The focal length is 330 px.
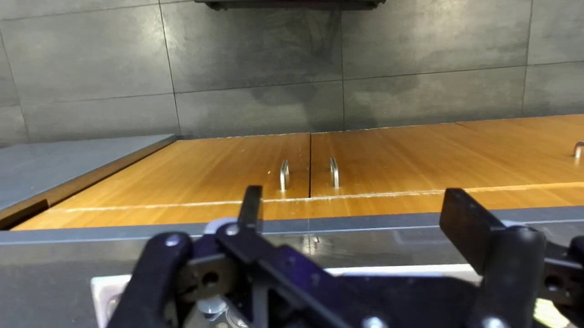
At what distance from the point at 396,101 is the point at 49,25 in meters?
1.255

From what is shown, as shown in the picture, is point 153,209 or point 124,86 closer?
point 153,209

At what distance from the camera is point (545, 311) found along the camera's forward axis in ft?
1.191

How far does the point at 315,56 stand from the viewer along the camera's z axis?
1146 millimetres

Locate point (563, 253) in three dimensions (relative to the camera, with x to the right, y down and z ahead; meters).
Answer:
(0.091, 0.030, 0.112)

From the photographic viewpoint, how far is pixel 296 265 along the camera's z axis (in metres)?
0.090

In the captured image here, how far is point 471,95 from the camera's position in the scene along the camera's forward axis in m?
1.154

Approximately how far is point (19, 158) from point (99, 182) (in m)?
0.414

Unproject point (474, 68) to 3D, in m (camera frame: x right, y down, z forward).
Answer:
(0.614, -0.325, 1.131)

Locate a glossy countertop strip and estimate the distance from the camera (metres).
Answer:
(387,241), 0.374 metres

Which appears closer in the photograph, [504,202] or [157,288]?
[157,288]

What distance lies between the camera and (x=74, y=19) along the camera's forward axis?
3.859 feet

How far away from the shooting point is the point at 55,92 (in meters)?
1.250

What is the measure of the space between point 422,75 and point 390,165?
0.607 meters

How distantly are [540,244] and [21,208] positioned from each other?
2.263 ft

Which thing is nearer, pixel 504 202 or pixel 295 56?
pixel 504 202

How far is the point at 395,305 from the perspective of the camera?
84mm

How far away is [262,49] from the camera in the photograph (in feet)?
3.774
